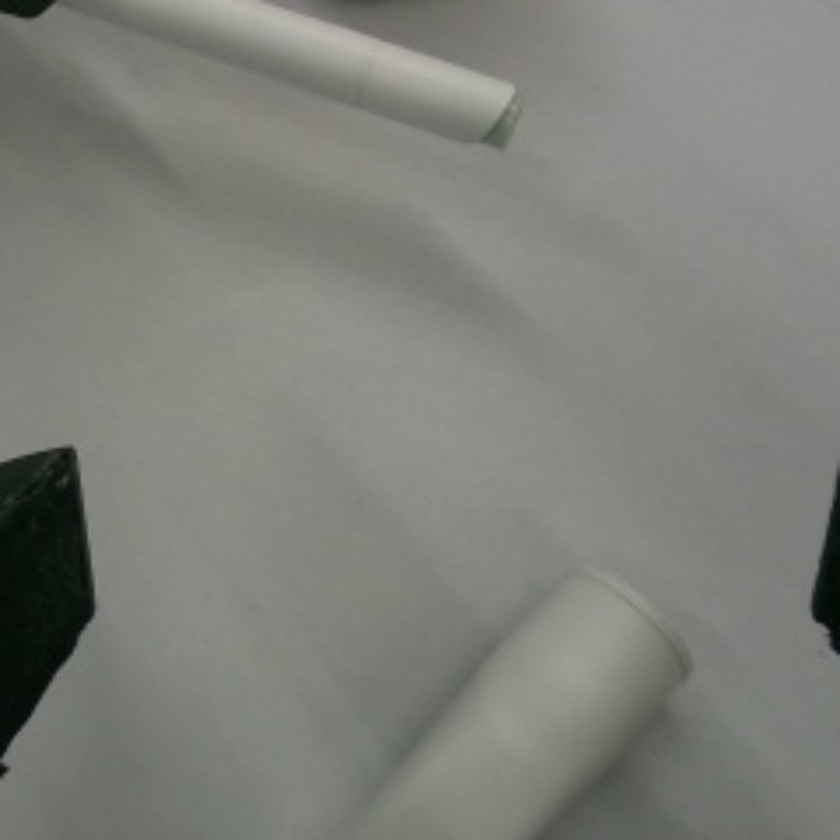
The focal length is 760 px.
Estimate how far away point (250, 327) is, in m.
0.16
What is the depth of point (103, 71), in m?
0.20
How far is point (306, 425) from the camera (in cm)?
15.3
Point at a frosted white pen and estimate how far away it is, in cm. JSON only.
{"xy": [351, 68], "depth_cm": 13.9}
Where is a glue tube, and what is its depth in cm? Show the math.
Pixel: (579, 673)
Edges: (464, 692), (579, 789)
Size in the image = sqrt((579 - 464)**2 + (789 - 692)**2) = 150 px
Actual size ~ 2.1 cm
Depth = focal length * actual size / size in the image = 760 * 2.1 / 150 = 10.6 cm
